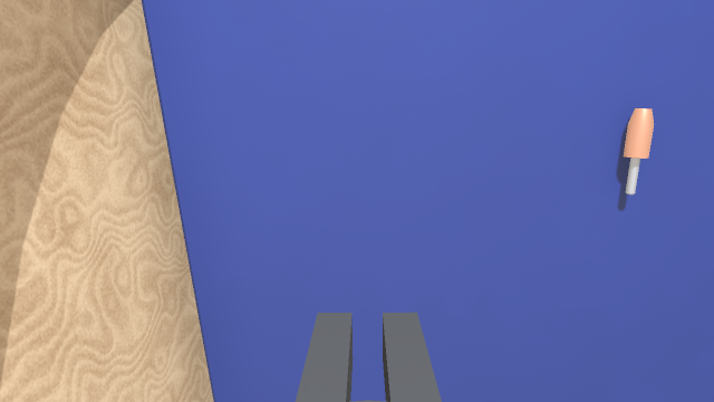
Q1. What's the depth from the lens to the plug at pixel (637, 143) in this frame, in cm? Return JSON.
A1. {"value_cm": 20}

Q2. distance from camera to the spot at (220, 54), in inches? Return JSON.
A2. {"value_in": 8}

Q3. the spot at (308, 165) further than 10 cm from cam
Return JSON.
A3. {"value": true}

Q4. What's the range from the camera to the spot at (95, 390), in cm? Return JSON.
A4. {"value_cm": 16}

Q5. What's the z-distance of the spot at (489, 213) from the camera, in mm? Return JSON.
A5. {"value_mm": 219}

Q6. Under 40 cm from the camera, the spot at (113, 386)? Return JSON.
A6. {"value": true}

